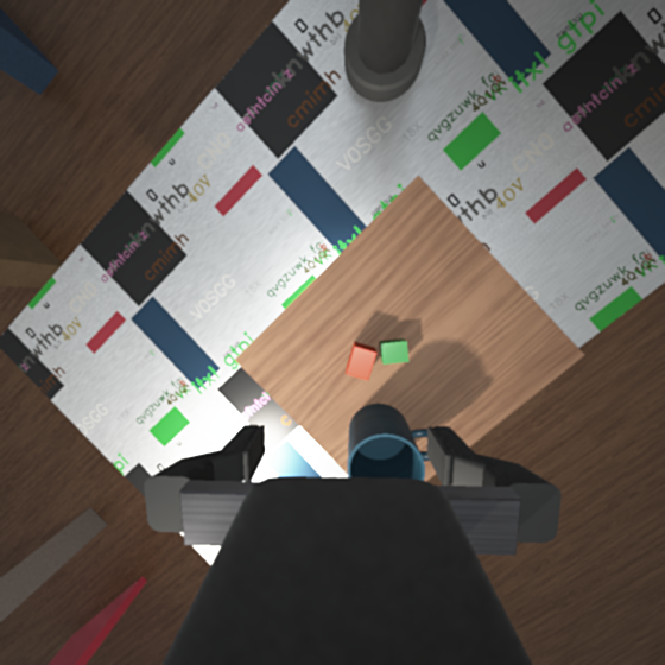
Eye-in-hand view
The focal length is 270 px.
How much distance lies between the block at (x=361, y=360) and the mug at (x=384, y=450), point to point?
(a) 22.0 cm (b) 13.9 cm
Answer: b
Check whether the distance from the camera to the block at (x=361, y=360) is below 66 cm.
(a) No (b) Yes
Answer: b
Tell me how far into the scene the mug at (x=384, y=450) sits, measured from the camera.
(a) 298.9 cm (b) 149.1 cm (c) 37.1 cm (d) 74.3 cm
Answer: c
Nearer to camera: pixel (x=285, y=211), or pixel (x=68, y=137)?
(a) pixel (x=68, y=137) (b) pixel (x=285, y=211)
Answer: b
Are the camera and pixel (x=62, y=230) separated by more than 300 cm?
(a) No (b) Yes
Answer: a
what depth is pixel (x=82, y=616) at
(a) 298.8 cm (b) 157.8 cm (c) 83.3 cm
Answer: b
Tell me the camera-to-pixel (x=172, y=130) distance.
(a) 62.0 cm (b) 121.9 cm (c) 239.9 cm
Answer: b
